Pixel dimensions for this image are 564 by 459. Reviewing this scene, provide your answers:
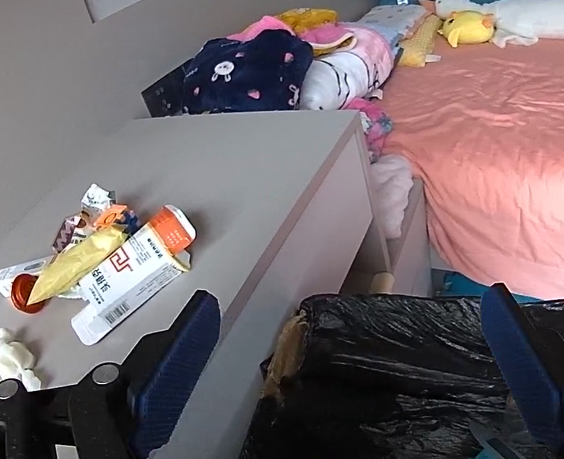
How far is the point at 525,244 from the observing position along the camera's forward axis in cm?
78.1

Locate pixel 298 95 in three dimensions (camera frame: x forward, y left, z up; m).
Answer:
(0.720, -0.028, 0.259)

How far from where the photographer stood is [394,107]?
100.0 cm

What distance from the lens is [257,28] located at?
2.451 feet

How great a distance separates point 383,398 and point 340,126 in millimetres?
344

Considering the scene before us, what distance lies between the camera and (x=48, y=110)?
0.579m

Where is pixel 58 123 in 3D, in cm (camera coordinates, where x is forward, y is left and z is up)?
(60.3, 42.0, 17.6)

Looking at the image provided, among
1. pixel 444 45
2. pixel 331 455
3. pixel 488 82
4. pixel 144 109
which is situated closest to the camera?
pixel 331 455

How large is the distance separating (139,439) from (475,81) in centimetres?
122.5

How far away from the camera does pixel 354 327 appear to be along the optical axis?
38.2cm

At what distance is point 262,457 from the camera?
0.308 metres

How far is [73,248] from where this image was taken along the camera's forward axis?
0.348 metres

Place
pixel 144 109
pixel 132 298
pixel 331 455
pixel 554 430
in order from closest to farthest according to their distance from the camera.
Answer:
pixel 554 430
pixel 132 298
pixel 331 455
pixel 144 109

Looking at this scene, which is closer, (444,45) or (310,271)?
(310,271)

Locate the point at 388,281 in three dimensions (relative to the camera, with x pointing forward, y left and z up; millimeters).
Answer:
(667, -187, -94)

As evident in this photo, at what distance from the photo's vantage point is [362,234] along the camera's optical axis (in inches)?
21.51

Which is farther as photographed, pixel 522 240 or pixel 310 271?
pixel 522 240

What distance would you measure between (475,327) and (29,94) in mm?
735

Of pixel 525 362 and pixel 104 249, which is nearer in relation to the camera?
pixel 525 362

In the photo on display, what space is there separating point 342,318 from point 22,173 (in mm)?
578

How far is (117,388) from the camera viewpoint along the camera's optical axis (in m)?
0.079

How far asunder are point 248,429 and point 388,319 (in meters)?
0.171

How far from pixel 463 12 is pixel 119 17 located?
4.114ft
